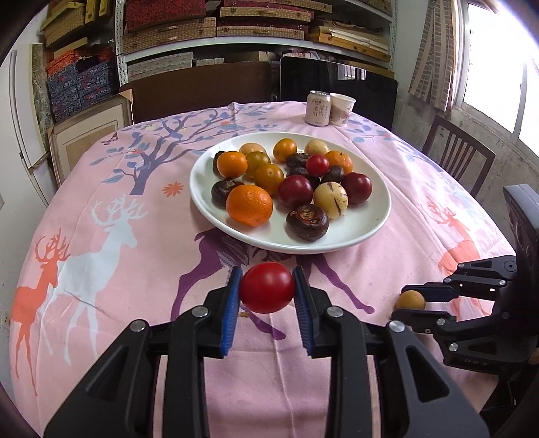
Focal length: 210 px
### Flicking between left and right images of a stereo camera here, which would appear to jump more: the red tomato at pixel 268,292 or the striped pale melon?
the red tomato

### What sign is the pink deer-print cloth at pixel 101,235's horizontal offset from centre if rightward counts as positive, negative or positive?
negative

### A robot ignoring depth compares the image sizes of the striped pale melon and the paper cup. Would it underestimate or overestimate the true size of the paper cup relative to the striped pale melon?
underestimate

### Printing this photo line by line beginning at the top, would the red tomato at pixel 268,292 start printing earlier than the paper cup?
no

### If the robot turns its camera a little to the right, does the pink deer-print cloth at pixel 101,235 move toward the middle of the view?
no

